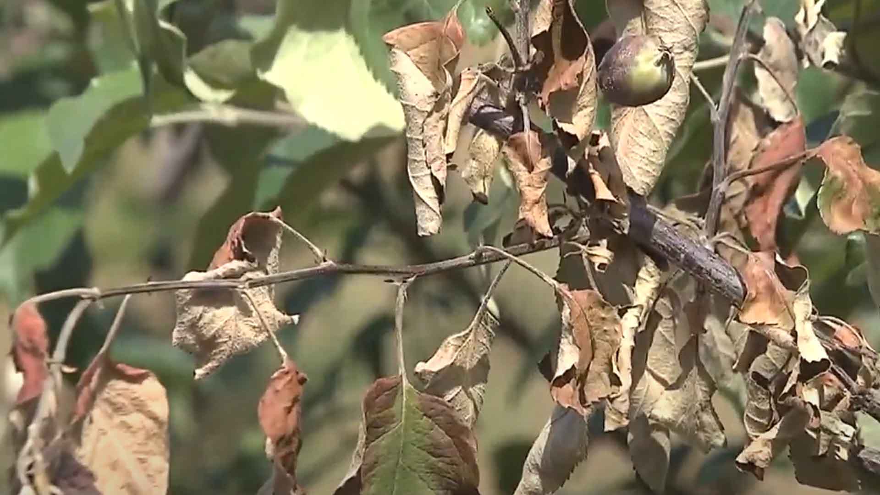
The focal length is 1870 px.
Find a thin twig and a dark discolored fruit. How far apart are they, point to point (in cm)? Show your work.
Thin twig: at (318, 270), depth ≈ 52.3 cm
Dark discolored fruit: at (636, 70), depth ≈ 50.6 cm
Offset in the image plane ≈ 10.2 cm
Depth offset = 52.3 - 50.6 = 1.7 cm
Straight-line distance = sqrt(offset in the image plane^2 + depth offset^2) = sqrt(10.2^2 + 1.7^2) = 10.3 cm
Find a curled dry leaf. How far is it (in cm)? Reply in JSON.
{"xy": [425, 107], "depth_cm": 52.1}
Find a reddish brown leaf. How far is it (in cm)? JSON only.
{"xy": [773, 181], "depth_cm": 58.3}
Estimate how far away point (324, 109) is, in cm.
69.9
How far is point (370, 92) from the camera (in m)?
0.695
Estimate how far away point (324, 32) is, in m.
0.692
